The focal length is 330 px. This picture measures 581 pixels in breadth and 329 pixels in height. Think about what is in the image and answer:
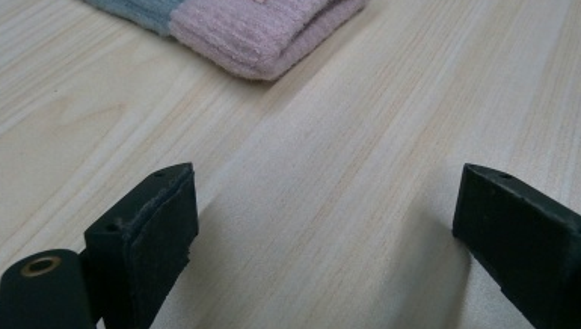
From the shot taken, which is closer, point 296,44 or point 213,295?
point 213,295

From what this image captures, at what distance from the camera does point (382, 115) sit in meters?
0.123

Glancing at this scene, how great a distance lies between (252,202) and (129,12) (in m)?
0.104

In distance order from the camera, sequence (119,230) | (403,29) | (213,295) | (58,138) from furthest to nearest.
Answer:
(403,29), (58,138), (213,295), (119,230)

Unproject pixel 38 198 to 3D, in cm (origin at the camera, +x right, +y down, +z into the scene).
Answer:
(-8.3, 1.1, 10.9)

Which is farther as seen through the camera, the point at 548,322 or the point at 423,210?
the point at 423,210

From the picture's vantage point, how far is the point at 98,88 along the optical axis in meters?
0.130

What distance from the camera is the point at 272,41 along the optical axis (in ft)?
0.378

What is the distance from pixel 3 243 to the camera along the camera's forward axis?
10.3 cm

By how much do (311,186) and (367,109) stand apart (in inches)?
1.52

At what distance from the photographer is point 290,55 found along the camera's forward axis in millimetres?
123

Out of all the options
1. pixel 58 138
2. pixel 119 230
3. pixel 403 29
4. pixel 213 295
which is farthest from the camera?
pixel 403 29

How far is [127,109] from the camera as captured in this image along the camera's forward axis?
0.411ft

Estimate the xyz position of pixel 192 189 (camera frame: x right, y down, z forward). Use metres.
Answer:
(-0.025, 0.006, 0.085)

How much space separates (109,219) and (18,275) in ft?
0.052

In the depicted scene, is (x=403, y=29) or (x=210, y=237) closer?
(x=210, y=237)

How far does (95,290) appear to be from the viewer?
6.2 cm

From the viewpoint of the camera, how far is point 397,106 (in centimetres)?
12.5

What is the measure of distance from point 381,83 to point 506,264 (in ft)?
0.263

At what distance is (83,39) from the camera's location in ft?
0.470

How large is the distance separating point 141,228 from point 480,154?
11.0 cm

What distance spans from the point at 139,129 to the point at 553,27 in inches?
7.15

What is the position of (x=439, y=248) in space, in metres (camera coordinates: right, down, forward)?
(0.046, 0.026, 0.100)
